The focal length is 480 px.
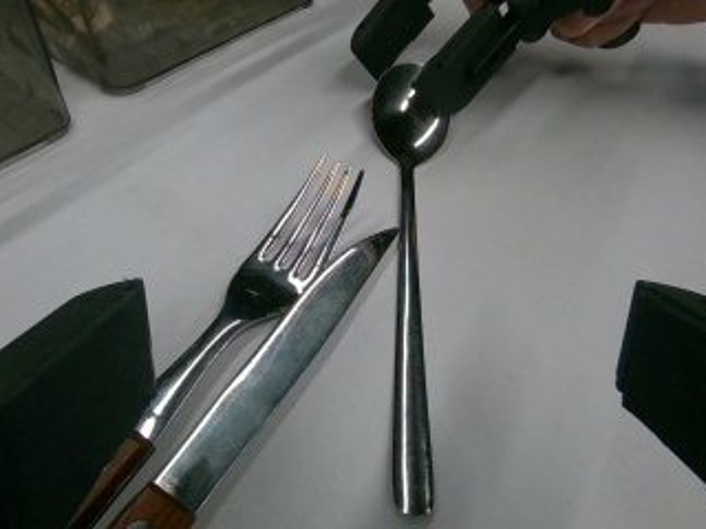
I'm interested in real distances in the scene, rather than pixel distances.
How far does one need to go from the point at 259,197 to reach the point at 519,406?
114 millimetres

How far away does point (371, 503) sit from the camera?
0.12 metres

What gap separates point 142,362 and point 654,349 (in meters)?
0.08

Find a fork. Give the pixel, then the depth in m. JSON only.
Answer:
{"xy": [254, 289], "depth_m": 0.149}

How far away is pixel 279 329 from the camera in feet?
0.47

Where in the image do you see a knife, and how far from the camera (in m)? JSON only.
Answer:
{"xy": [276, 355], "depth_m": 0.137}

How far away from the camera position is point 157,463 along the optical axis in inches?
4.49

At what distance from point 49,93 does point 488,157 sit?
6.99 inches

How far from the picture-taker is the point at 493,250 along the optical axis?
0.587 ft

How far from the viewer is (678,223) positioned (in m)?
0.20

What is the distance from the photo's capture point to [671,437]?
76 mm

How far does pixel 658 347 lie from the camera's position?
0.254ft

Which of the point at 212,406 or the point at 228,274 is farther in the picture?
the point at 228,274

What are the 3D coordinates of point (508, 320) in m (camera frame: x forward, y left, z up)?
(0.159, -0.051, -0.019)

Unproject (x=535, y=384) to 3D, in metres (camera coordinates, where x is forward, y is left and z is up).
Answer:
(0.145, -0.055, -0.036)

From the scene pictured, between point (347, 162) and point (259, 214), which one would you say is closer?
point (259, 214)

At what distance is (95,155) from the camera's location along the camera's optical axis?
0.593 ft

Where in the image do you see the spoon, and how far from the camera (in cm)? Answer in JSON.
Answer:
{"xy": [409, 331], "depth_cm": 15.0}

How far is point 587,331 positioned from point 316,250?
95 millimetres

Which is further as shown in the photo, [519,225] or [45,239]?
[519,225]
